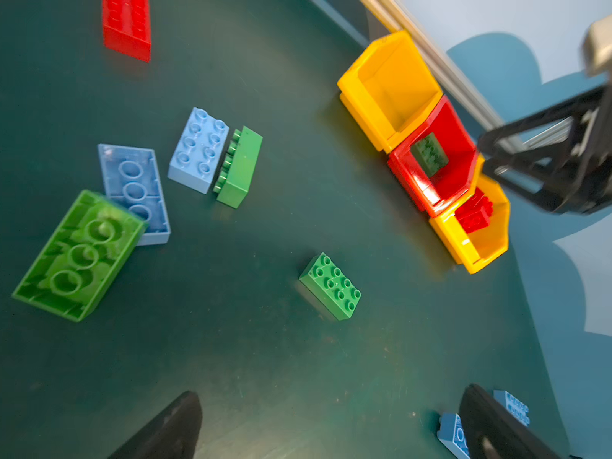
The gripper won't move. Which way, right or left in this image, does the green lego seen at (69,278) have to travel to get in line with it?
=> right
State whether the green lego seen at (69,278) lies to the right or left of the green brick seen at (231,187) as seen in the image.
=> left
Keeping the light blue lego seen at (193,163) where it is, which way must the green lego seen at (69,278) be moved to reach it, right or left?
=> right
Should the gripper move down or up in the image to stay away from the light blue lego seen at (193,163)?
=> down
